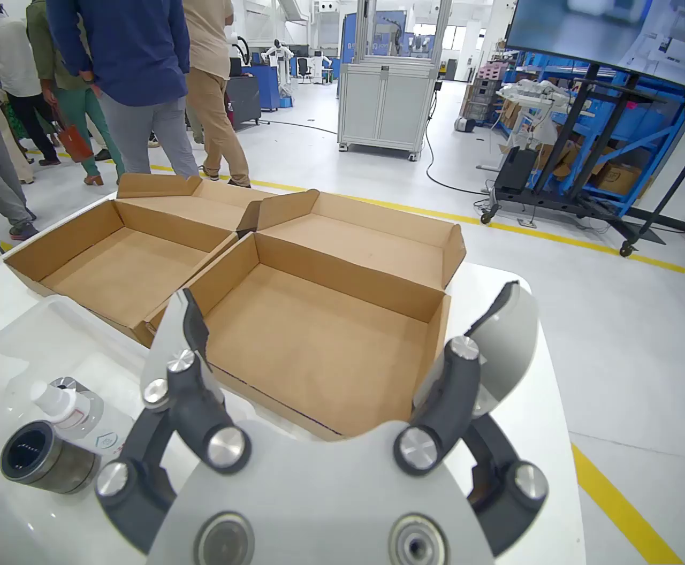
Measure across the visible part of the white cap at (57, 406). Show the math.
True span ≈ 2.4 cm
Endpoints: (53, 422), (62, 389)
Span in pixels = √((62 − 53)² + (422 − 389)²) = 34 px
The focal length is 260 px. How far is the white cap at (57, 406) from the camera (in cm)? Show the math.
Depth = focal length × true span / span in pixels = 260 × 2.4 / 34 = 18.4 cm
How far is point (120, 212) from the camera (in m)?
0.519
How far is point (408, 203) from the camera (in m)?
1.988
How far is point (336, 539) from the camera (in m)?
0.044
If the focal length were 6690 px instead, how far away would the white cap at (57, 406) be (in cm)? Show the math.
Depth = focal length × true span / span in pixels = 6690 × 2.4 / 34 = 472.2 cm
